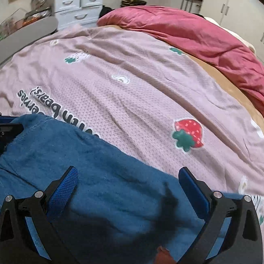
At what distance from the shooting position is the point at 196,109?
19.5cm

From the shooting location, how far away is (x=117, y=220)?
10.8 centimetres

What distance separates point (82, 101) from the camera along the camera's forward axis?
174 mm

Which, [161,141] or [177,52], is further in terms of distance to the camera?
[177,52]

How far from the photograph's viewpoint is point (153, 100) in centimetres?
19.6

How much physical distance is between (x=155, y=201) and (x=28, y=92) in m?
0.288

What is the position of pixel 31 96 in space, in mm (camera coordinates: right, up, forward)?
(-193, 70, 174)

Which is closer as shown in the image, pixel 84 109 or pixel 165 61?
pixel 84 109

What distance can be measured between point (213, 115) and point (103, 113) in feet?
0.634

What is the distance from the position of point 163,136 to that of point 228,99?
219mm

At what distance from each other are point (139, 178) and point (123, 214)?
44 mm

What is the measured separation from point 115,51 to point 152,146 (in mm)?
237

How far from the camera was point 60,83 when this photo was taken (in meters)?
0.187

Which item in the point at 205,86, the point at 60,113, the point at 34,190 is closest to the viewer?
the point at 34,190

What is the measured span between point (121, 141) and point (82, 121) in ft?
0.195

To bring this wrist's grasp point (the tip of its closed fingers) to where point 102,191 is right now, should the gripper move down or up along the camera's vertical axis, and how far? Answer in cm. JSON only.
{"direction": "down", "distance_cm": 2.5}

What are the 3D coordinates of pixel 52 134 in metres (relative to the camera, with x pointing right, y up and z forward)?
(-0.098, -0.003, 0.132)

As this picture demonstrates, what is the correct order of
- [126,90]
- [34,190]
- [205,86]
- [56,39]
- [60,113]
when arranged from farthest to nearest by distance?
[56,39]
[205,86]
[126,90]
[60,113]
[34,190]

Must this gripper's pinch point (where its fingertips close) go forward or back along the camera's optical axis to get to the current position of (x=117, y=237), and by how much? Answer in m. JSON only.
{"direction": "back", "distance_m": 0.031}

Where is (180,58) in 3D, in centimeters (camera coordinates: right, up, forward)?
(11.8, 17.8, 24.7)

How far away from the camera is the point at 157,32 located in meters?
0.390

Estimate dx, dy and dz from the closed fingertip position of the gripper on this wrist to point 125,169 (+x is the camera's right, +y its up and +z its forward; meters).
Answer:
(-0.004, -0.002, 0.001)

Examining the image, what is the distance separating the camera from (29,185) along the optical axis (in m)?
0.098

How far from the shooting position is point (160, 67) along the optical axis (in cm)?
23.6

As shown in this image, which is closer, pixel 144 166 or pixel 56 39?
pixel 144 166

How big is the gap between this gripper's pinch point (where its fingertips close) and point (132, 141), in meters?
0.041

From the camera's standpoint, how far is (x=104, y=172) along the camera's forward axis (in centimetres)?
12.8
